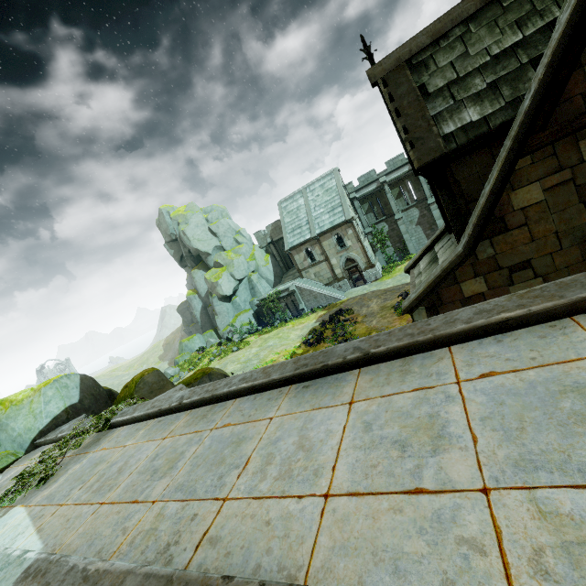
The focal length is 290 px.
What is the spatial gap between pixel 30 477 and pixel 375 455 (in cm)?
765

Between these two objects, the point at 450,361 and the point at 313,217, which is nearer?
the point at 450,361

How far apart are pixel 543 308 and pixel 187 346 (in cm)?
3748

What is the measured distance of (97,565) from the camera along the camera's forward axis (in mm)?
2928

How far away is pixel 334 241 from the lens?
33.2m

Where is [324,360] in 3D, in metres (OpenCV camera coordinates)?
(0.52, 1.12, 4.86)

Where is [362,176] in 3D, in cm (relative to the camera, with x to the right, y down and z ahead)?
(888, -1500, 3766)

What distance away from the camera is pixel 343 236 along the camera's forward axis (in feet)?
107

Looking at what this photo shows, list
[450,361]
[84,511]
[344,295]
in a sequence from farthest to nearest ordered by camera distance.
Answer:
[344,295], [84,511], [450,361]

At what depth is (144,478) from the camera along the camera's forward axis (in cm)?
456

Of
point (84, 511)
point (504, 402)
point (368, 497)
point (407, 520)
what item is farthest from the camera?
point (84, 511)

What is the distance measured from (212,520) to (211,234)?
40.2 metres

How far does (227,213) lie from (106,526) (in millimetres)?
42105

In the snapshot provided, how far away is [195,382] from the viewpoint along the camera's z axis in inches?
537

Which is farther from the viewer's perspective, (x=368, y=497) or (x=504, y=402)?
(x=504, y=402)

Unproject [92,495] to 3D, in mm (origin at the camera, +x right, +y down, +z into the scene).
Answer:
(-3299, 3345, 4832)

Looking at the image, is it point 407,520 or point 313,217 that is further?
point 313,217

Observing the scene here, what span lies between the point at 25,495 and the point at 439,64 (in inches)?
551

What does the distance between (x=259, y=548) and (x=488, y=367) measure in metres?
2.90

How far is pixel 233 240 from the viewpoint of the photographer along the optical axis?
41.0m

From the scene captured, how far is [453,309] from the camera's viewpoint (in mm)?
7949

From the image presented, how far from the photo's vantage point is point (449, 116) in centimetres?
733

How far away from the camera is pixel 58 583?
295 cm
